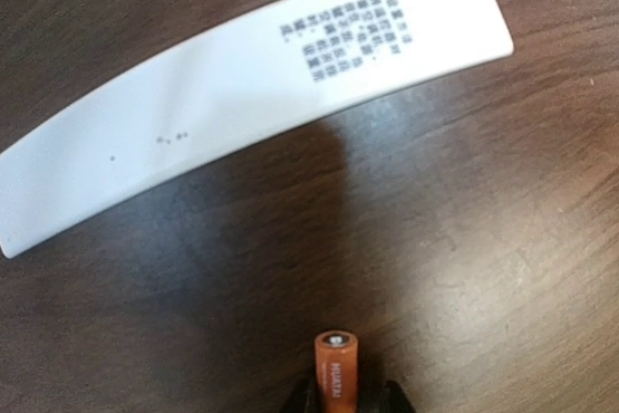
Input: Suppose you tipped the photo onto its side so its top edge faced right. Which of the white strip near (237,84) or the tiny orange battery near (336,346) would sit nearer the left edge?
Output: The tiny orange battery.
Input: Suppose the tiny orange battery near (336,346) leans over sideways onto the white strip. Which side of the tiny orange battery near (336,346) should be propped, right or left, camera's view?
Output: Left.
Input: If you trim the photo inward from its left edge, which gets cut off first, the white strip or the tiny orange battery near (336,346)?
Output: The white strip.
